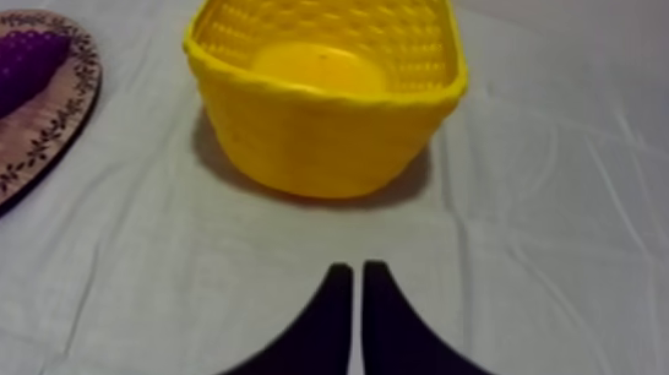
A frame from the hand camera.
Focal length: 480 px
| the yellow basket at pixel [317, 142] distance to camera | 283 millimeters |
| closest to lens, the spot at [108, 60] or the spot at [34, 213] | The spot at [34, 213] |
| the spot at [605, 168] farther than the spot at [201, 223] by | 124 millimeters |
